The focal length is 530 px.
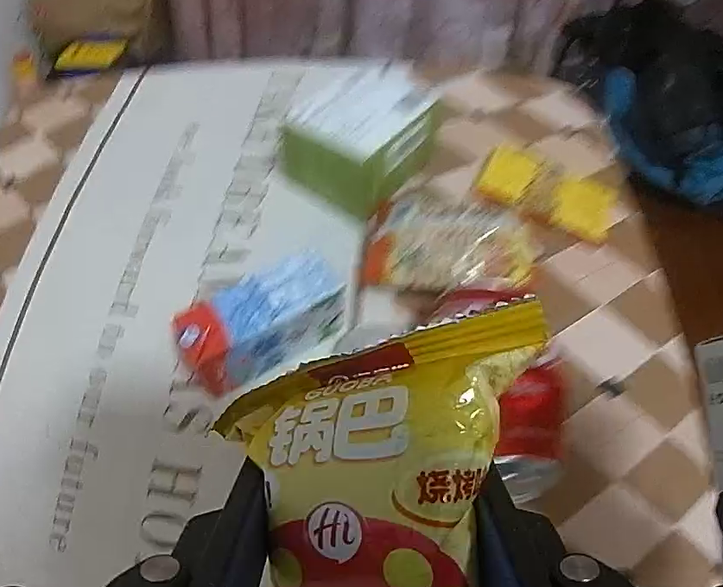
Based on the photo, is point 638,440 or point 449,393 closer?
point 449,393

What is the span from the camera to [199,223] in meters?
0.35

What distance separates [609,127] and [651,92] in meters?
0.12

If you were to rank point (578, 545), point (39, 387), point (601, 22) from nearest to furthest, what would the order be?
point (578, 545) < point (39, 387) < point (601, 22)

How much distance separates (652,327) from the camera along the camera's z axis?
328 mm

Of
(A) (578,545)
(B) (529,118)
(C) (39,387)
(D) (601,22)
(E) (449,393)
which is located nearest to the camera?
(E) (449,393)

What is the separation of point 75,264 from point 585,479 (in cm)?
35.5

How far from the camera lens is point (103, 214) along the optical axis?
1.151ft

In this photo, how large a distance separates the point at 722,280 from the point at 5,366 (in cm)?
117.1

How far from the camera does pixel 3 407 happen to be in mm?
270

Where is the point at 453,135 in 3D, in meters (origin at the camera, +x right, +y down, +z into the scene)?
(0.074, -0.129, 0.412)

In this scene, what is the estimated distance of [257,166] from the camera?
14.98 inches

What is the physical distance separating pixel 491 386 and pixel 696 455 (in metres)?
0.28

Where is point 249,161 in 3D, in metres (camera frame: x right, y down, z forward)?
(-0.084, -0.099, 0.383)

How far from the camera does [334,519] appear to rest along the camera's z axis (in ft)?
0.31

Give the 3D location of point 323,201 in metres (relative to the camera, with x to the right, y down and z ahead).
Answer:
(-0.026, -0.064, 0.362)

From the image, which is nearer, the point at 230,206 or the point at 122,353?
the point at 122,353

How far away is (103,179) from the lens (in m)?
0.37

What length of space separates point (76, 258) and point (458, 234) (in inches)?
10.08

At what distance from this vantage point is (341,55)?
3.833ft

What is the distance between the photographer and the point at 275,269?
0.28m

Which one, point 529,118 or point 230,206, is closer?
point 230,206

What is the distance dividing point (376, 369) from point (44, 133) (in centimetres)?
43.5
